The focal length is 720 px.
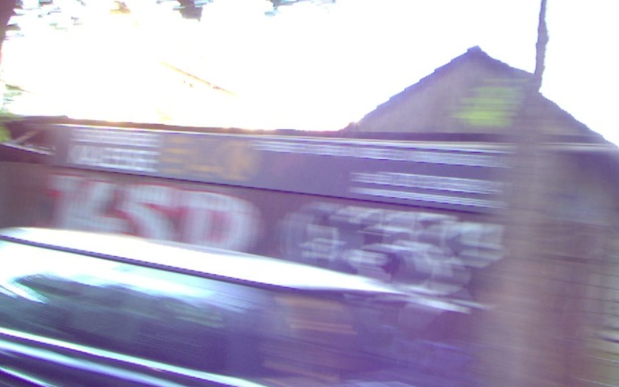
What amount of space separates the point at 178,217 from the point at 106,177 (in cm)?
145

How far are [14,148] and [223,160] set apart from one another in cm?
1454

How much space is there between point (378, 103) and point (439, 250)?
7.63 meters

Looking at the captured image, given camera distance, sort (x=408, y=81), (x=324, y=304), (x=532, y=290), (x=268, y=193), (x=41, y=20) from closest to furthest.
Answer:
(x=324, y=304), (x=532, y=290), (x=268, y=193), (x=41, y=20), (x=408, y=81)

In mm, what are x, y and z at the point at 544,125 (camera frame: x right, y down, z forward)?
(1778, -491, 5347)

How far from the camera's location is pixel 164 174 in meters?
9.04

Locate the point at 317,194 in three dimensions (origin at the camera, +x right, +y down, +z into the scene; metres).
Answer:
(0.10, 0.02, 7.79)

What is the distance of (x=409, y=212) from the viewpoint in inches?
276

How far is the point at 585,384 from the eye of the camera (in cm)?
580

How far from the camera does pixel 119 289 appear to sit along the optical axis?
2.92 metres

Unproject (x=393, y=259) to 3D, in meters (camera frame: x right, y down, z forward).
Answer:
(0.85, 0.64, 7.18)

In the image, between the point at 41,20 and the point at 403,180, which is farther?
the point at 41,20

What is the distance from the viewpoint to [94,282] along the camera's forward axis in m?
2.95

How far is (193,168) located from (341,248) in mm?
2331

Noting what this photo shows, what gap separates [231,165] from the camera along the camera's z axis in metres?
8.46

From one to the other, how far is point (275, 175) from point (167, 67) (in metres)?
63.1

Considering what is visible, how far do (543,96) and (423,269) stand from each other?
7.10 ft

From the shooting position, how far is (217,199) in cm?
857

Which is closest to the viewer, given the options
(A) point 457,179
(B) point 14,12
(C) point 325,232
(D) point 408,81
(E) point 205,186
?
(A) point 457,179

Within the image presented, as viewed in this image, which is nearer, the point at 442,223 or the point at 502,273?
the point at 502,273

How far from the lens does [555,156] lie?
17.9 ft

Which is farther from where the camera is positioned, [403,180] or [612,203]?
[612,203]

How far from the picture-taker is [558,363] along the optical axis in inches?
234
